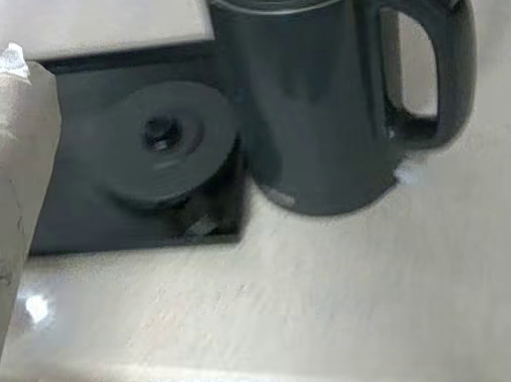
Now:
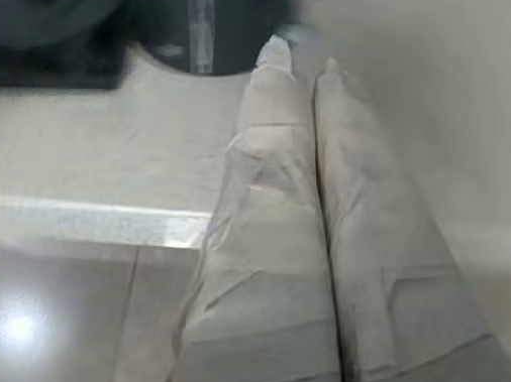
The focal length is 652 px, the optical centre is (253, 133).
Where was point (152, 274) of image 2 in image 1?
hidden
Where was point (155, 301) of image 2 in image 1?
hidden
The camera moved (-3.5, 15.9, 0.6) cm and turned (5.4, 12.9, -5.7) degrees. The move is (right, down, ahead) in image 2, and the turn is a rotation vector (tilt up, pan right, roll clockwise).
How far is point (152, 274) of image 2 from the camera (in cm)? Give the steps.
Match in image 1: hidden, so can't triangulate
Estimated depth ≈ 130.0 cm
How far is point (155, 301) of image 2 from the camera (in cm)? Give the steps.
Match in image 1: hidden, so can't triangulate
Estimated depth ≈ 126.0 cm
